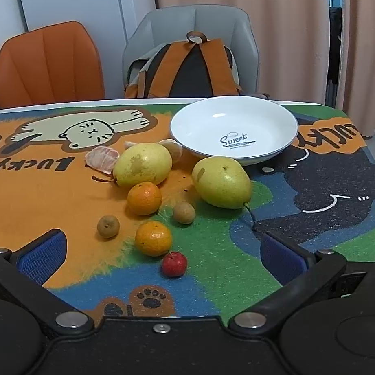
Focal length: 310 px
The width across the small red fruit at (174,264) works out to 2.7 cm.
Between the small red fruit at (174,264) and the white plate at (235,123), the more distant from the lens is the white plate.
The white plate at (235,123) and the backpack at (190,70) are 40.5 cm apart.
